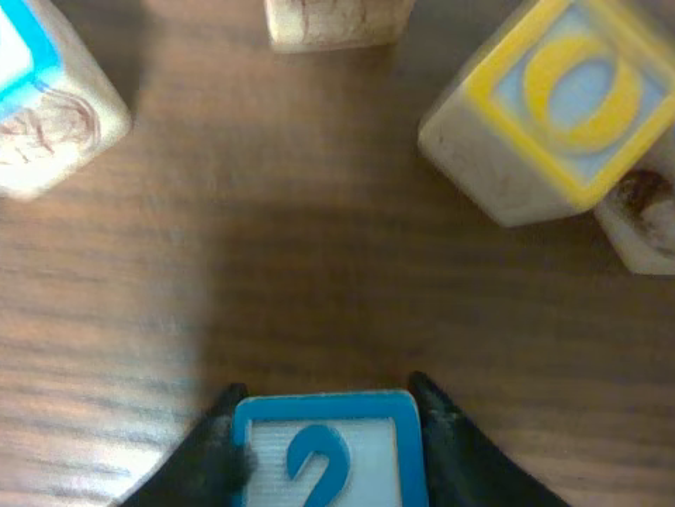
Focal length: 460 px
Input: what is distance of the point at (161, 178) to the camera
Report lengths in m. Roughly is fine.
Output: Roughly 0.10 meters.
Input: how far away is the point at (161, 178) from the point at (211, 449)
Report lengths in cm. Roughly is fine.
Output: About 6 centimeters apart.
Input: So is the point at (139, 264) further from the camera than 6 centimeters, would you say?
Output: yes
